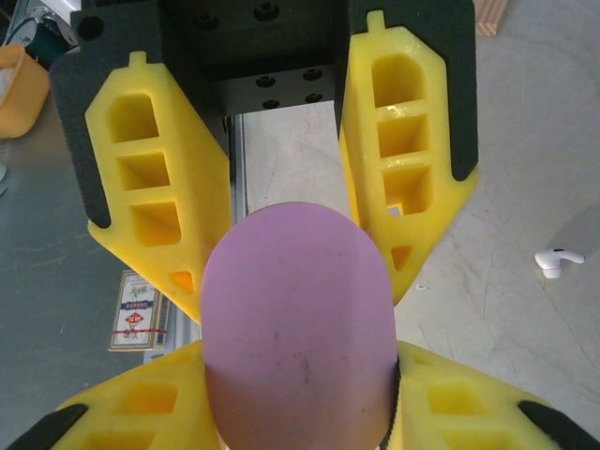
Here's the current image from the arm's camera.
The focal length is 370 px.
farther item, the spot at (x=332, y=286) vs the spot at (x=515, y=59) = the spot at (x=515, y=59)
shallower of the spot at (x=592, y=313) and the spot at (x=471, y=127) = the spot at (x=471, y=127)
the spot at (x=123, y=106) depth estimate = 0.080 m
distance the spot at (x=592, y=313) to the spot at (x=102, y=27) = 0.343 m
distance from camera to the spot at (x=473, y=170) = 0.078 m
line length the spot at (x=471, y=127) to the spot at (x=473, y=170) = 0.009 m
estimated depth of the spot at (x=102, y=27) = 0.079 m
